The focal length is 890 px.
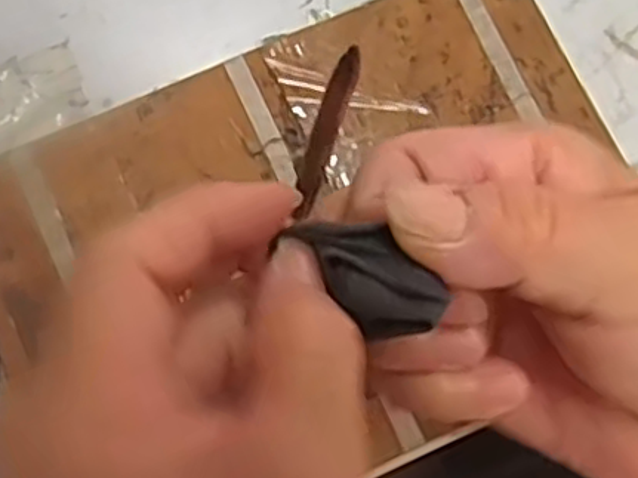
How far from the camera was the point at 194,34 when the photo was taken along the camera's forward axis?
1.294 ft

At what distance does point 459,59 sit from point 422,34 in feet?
0.064

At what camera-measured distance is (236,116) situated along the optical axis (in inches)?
14.91

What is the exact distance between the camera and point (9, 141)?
0.372m

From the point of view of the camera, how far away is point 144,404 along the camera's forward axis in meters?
0.157

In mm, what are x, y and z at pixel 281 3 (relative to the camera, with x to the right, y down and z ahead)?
(-17, -108, 401)

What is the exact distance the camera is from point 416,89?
39.1 cm

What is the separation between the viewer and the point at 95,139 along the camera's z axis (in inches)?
14.52

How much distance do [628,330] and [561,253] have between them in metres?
0.021

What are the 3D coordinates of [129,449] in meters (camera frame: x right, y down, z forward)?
(-0.033, 0.036, 0.155)

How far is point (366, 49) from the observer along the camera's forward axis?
391 millimetres

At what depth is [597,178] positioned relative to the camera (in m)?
0.198

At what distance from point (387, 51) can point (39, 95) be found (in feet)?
0.510

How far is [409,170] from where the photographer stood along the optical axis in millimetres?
196

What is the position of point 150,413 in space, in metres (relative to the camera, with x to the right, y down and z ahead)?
(-0.030, 0.030, 0.157)

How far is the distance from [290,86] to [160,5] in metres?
0.074
